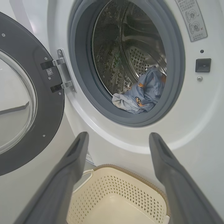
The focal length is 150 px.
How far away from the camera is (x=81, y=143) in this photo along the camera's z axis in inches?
3.65

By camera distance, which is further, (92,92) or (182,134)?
(92,92)

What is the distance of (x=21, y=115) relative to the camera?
1.490 ft

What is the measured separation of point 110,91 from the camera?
0.55 m

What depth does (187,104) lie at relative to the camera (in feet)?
0.98

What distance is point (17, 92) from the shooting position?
1.415 feet

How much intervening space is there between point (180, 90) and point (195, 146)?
0.12 metres

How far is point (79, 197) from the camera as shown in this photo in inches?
19.21

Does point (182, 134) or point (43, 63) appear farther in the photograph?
point (43, 63)

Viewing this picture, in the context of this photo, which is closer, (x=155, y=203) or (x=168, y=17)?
(x=168, y=17)

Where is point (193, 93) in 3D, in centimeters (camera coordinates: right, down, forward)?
(14.9, -3.4, 28.0)

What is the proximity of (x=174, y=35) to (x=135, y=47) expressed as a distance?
1.553 ft

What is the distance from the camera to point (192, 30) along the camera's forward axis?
0.790ft

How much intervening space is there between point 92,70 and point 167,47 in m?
0.29

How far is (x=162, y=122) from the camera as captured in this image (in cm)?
35.7

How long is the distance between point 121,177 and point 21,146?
1.120 ft

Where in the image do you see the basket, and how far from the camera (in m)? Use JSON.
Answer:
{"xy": [114, 168], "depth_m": 0.520}

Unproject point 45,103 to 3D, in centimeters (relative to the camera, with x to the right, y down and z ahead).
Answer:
(-21.0, -2.7, 48.3)
